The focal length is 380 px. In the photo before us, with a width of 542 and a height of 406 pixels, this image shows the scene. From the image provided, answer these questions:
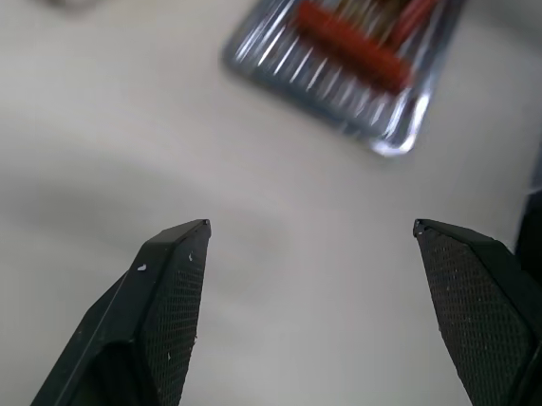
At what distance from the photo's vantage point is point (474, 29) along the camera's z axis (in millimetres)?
291

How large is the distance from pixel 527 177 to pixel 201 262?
25.6cm

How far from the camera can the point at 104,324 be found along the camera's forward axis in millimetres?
62

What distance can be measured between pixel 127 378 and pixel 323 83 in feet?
0.714

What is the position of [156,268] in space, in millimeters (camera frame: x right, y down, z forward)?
(-22, 13, 72)

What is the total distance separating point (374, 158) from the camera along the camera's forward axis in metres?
0.230

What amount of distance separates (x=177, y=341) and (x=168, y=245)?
0.064 ft

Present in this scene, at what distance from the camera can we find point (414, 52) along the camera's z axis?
0.877ft

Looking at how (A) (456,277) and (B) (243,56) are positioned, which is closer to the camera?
(A) (456,277)

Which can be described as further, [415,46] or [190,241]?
[415,46]

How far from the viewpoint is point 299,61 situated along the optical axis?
244mm

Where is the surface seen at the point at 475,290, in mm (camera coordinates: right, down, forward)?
(40, 17, 73)

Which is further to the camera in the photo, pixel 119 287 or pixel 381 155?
pixel 381 155

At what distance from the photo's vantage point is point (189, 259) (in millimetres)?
87

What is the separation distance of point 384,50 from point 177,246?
0.229 metres

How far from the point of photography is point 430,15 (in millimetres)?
284

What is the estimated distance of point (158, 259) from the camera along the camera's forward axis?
7.4 cm

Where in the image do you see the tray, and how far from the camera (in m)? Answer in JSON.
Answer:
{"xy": [308, 73], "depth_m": 0.242}
